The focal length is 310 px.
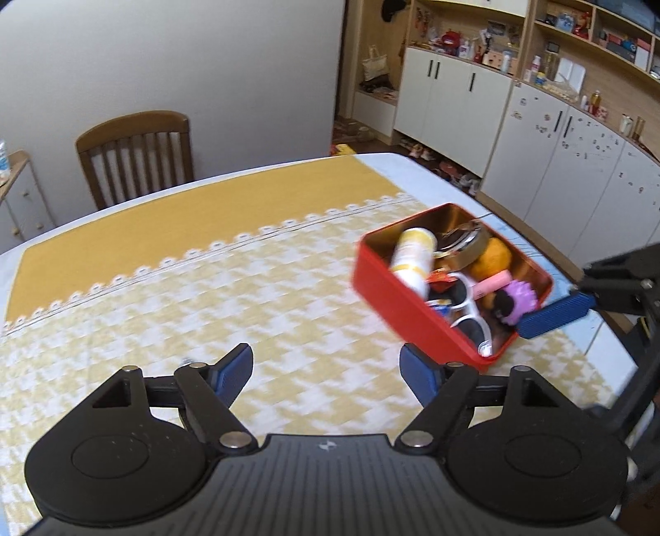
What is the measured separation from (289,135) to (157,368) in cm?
117.7

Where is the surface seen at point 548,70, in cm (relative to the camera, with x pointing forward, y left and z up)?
(126.3, -143.5, 132.2)

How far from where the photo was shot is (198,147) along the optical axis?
3.358ft

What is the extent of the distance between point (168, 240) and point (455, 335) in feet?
1.189

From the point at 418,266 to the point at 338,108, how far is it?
10.069 feet

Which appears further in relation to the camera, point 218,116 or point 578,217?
point 578,217

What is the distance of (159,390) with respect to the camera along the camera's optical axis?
0.271ft

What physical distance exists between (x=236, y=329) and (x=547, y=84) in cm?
215.5

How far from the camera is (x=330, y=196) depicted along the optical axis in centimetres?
47.5

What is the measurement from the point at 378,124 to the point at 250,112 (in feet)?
6.285

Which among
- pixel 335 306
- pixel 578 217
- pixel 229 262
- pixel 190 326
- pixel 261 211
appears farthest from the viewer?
pixel 578 217

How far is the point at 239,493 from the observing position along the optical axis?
4.1 cm

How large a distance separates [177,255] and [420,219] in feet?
1.004

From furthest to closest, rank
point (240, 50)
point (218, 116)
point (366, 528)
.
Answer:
point (218, 116)
point (240, 50)
point (366, 528)

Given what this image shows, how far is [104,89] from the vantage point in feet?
2.196

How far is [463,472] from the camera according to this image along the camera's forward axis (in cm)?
4.4

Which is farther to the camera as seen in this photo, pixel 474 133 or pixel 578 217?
pixel 474 133

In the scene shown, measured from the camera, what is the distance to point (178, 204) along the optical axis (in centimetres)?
43.6

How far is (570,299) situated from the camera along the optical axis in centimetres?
15.2

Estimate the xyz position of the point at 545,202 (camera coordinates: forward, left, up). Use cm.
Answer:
(153.6, -136.0, 45.1)

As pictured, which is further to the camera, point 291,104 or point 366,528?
point 291,104

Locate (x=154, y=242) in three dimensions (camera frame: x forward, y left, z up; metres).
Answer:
(0.372, 0.234, 0.045)

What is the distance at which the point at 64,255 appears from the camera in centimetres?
33.8
